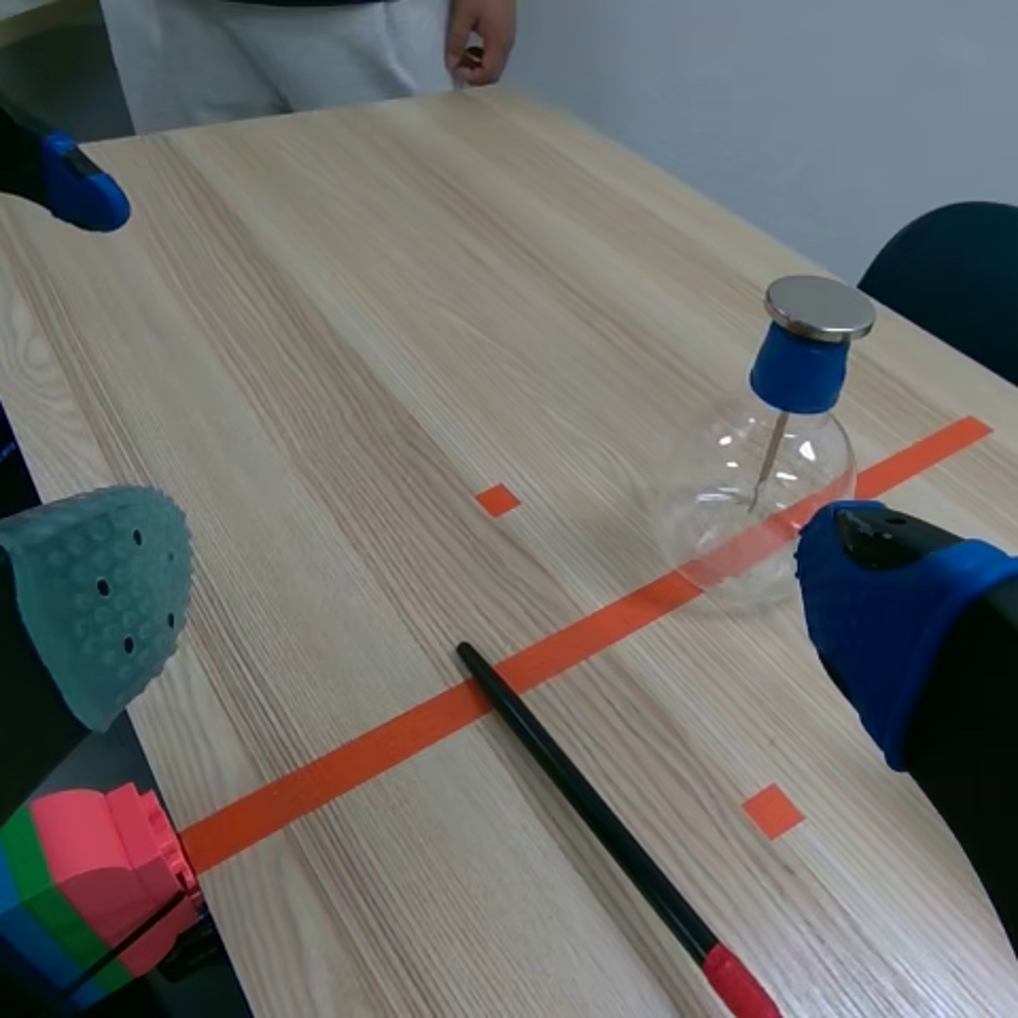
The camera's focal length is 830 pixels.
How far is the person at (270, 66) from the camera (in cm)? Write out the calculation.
Real size ≈ 43.8 cm
Edge pixels: (117, 66), (505, 66)
Size in pixels = 505 − 117 = 388 px
Distance = focal length × real size / size in pixels = 830 × 43.8 / 388 = 93.7 cm
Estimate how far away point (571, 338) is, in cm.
58.8
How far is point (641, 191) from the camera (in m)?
0.769
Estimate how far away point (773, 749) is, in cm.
37.3
